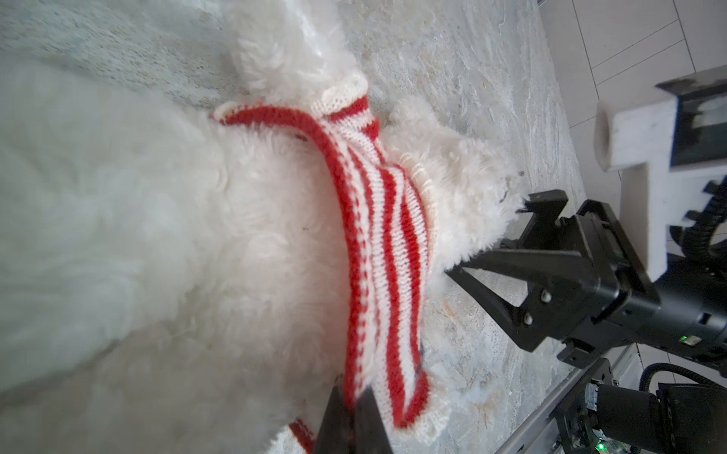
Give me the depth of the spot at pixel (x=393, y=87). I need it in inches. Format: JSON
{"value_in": 10.2}
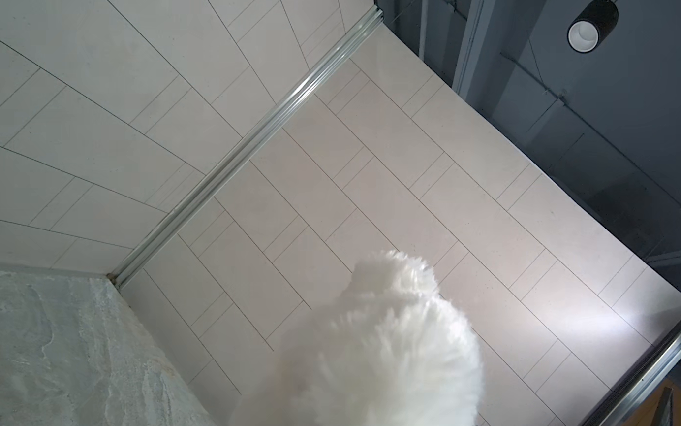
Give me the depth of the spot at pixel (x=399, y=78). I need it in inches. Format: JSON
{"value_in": 35.7}
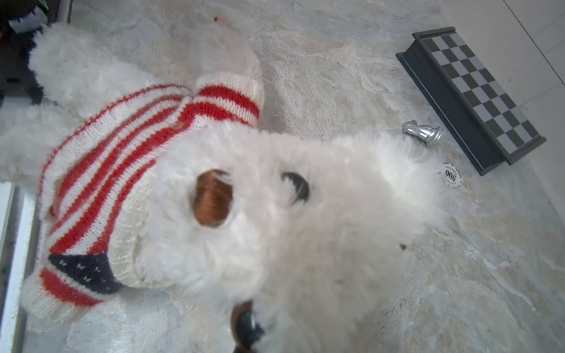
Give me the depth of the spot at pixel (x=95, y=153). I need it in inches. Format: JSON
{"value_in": 4.8}
